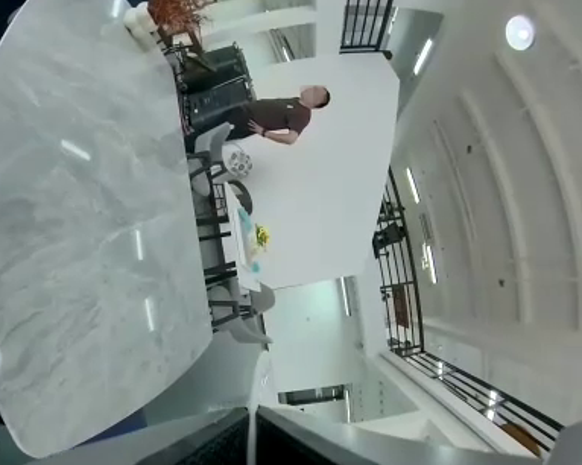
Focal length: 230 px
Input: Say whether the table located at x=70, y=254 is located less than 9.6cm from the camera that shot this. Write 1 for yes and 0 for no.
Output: 0
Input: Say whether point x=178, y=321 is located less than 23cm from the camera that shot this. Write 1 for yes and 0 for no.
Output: 0
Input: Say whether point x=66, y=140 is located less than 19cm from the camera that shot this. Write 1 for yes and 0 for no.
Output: 0
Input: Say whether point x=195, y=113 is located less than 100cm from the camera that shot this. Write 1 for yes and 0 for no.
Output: 0
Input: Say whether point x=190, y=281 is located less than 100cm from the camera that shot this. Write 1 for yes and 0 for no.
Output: 1
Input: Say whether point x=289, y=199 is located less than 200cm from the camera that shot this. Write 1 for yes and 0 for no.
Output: 0
